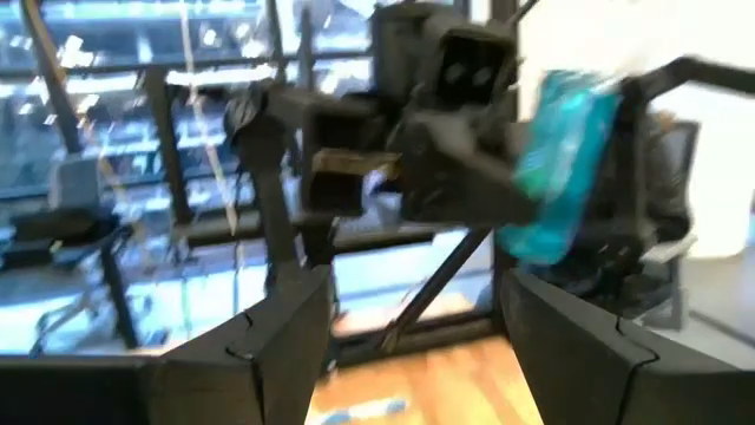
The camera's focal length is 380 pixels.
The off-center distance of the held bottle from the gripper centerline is 54 millimetres to the right.
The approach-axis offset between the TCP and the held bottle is 37 millimetres.
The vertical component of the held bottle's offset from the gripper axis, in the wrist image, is 26 millimetres up.
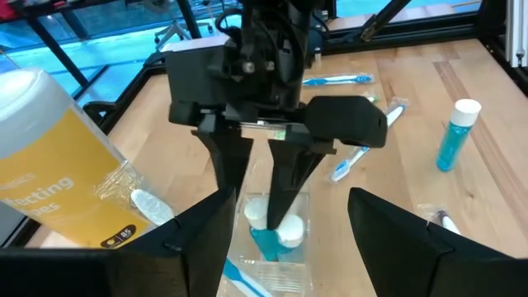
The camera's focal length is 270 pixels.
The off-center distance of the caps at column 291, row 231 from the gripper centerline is 10 millimetres to the right.
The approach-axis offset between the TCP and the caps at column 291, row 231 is 87 millimetres.
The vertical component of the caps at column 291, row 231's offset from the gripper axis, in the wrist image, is 81 millimetres down.
